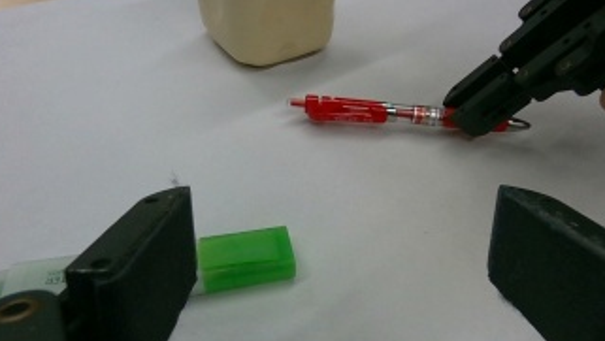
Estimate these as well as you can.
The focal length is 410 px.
Query: Distance from camera: which is greater, point (588, 259) or the cup near (266, 2)? Answer in a sentence.
Result: The cup near (266, 2) is more distant.
Query: What's the depth of the pen near (355, 108) in this frame? Tell me briefly.
Result: Approximately 25.6 centimeters.
Query: Taking 10 centimeters as the threshold, is point (507, 168) beyond it from the camera?
Result: yes
Query: Estimate the real-world distance between the cup near (266, 2) and point (524, 25). Tell me briefly.
Result: About 15.3 centimeters.
Query: depth from camera for point (206, 187)
Answer in a sentence.
Result: I'd say 21.9 centimeters.
Query: I want to know how far point (524, 25) is from the camera. Tell me briefly.
Result: Maybe 23.2 centimeters.
Query: In this picture, how far from the camera is point (330, 29)? Answer in a sentence.
Result: Point (330, 29) sits about 30.5 centimeters away.
Query: What depth does the camera see point (311, 227) at? Tell me briefly.
Result: Depth: 20.4 centimeters.
